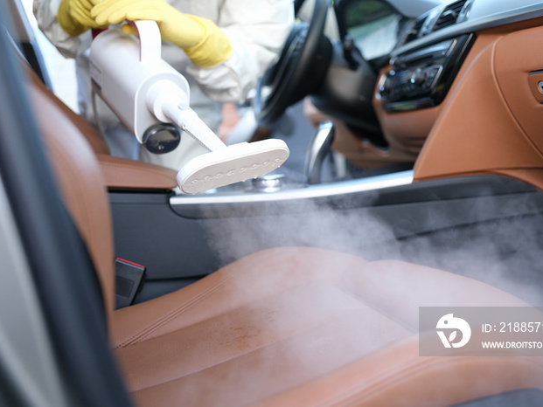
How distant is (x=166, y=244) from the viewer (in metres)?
0.96

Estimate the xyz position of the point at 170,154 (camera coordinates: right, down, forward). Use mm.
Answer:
(-272, -134, 1266)

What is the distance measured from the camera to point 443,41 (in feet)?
3.47

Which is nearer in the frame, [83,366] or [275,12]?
[83,366]

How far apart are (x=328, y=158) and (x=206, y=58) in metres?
1.13

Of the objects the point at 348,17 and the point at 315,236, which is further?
the point at 348,17

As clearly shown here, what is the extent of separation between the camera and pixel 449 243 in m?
1.06

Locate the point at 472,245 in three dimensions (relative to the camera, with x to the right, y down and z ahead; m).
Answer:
(0.46, 0.10, 1.07)

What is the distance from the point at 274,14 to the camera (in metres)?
1.16

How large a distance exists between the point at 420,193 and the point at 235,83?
19.1 inches

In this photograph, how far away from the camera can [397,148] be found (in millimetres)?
1452

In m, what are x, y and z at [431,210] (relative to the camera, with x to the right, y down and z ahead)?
(0.36, 0.01, 1.03)

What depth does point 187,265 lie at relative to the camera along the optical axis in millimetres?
967

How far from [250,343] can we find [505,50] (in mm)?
709

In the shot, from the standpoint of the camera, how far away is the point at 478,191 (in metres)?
1.03

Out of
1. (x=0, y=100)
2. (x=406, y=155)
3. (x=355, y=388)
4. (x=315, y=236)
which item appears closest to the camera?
(x=0, y=100)

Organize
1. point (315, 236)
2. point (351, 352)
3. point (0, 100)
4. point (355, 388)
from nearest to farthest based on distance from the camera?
point (0, 100) → point (355, 388) → point (351, 352) → point (315, 236)

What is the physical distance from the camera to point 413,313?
678 millimetres

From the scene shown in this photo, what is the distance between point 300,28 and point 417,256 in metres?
0.77

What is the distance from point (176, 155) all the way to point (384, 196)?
579 mm

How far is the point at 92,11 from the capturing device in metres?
0.83

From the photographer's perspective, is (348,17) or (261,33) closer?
(261,33)

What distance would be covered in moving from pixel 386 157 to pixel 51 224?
4.66ft
